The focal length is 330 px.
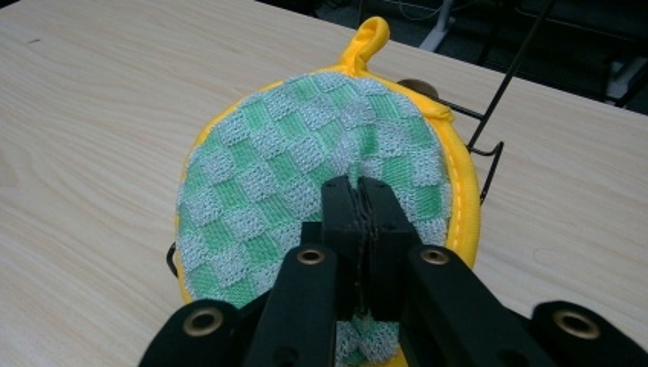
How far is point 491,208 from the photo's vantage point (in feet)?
0.874

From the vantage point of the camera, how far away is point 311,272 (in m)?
0.065

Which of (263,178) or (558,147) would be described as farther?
(558,147)

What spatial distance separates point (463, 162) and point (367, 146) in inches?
1.44

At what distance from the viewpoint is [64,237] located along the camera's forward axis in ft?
0.815

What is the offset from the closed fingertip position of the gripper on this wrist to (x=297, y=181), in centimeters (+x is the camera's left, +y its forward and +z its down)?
(1.8, 0.4, -0.7)

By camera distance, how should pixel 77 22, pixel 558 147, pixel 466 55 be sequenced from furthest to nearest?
pixel 466 55 > pixel 77 22 > pixel 558 147

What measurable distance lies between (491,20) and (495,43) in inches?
10.25

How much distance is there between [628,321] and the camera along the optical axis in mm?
216

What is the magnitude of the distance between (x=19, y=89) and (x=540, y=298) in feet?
1.707

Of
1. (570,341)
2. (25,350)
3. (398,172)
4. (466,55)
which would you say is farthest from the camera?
(466,55)

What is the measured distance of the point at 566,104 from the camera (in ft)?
1.119

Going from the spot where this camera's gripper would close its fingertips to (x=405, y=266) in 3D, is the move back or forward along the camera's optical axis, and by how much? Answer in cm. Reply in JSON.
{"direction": "back", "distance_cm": 4.0}

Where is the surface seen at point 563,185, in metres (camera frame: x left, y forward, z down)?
(-0.204, 0.281, 0.002)

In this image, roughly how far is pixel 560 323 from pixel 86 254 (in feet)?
0.928

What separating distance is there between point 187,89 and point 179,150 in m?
0.088

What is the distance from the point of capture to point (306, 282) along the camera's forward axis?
63mm

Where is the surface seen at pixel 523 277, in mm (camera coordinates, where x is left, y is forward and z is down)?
(-141, 233, 67)

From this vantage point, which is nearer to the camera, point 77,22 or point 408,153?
point 408,153

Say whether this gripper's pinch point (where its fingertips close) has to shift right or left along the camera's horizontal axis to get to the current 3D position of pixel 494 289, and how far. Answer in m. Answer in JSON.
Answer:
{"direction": "right", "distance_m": 0.109}

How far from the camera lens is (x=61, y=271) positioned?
0.233 meters

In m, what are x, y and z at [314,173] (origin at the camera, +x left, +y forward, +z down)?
(0.003, 0.115, -0.003)

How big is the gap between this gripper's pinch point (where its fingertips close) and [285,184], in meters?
0.024

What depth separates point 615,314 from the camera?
0.719ft

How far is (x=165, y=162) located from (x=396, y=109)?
0.781 ft

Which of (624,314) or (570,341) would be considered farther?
(624,314)

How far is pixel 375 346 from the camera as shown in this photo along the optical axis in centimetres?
9.0
